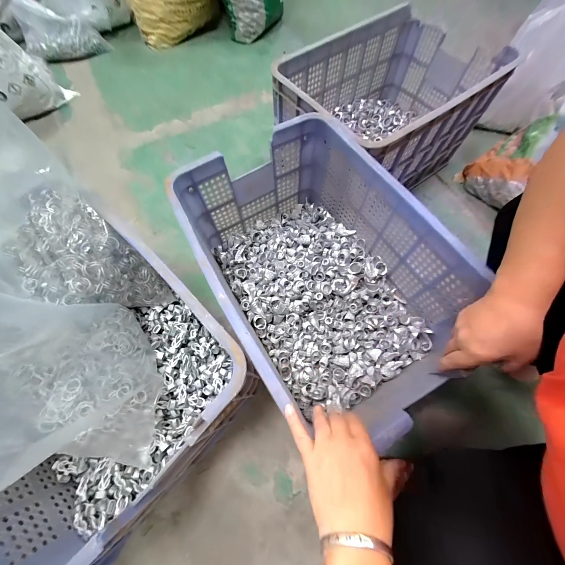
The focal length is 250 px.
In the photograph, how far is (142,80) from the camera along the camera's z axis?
1.048 meters

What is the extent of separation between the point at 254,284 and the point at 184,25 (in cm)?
134.9

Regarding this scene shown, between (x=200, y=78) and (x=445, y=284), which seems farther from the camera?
(x=200, y=78)

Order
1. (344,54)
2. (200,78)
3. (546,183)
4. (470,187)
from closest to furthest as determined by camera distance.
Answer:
(546,183)
(344,54)
(470,187)
(200,78)

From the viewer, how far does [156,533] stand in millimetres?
471

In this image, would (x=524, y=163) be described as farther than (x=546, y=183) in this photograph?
Yes

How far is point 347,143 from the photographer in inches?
18.15

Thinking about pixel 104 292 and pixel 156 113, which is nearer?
pixel 104 292

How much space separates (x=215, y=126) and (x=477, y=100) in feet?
2.513

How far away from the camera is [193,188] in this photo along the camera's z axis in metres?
0.485

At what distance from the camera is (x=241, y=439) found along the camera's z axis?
0.526m

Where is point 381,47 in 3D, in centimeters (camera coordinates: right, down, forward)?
(26.0, -61.5, 65.2)

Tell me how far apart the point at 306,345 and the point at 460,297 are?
293mm

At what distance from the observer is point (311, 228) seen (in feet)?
2.047

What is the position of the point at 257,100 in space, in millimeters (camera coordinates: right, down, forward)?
(-98, -702, 960)

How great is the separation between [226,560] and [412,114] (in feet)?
3.824

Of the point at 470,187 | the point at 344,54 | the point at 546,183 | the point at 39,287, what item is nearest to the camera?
the point at 546,183

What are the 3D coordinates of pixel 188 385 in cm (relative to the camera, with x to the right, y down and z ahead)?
(-16.1, 17.7, 42.8)

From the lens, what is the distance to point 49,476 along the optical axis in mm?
385

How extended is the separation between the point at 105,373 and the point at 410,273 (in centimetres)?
56.7

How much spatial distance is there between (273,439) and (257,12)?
1555mm

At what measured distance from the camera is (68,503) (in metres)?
0.374

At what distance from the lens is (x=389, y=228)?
19.05 inches
